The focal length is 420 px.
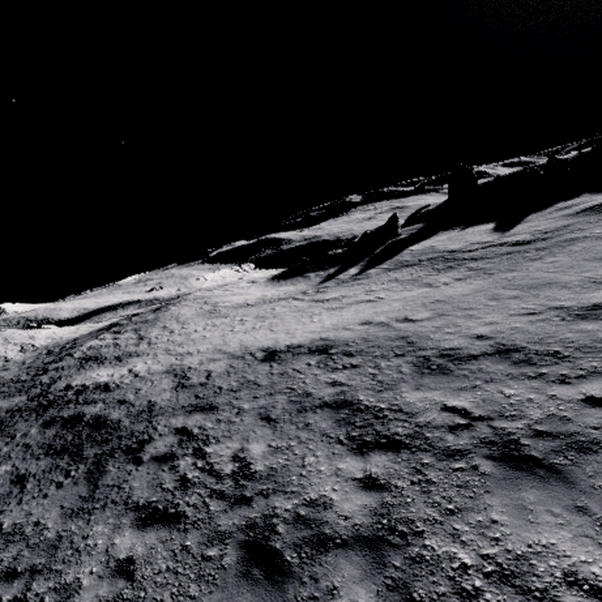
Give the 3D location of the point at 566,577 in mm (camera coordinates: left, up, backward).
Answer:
(-2891, -3009, -4444)

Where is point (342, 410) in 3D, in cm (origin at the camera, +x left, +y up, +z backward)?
(-98, -248, -947)

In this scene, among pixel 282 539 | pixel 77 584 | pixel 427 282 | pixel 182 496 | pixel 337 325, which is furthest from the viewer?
pixel 427 282

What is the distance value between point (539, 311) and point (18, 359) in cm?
3540

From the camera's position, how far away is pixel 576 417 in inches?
263

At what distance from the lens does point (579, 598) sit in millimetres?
4200

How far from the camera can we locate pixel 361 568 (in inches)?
216

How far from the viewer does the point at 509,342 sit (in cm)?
1012

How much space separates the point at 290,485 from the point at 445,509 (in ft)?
9.18

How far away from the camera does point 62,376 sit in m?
19.6

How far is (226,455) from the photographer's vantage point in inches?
363

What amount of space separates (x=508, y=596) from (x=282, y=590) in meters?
2.78

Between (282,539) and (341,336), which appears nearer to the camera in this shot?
(282,539)

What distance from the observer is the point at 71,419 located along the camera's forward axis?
13.9 metres

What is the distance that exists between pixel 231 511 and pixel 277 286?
2532cm

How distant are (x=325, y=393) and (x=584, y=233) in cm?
1642

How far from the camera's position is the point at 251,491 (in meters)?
7.74

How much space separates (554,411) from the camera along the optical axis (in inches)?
275

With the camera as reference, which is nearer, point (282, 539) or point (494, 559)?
point (494, 559)

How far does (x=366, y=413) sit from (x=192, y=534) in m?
3.99

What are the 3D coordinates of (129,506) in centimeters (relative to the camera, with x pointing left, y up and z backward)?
(330, -400, -850)

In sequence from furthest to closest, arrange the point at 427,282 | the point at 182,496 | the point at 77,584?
the point at 427,282 > the point at 182,496 > the point at 77,584

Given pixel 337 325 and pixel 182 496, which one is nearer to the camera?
pixel 182 496
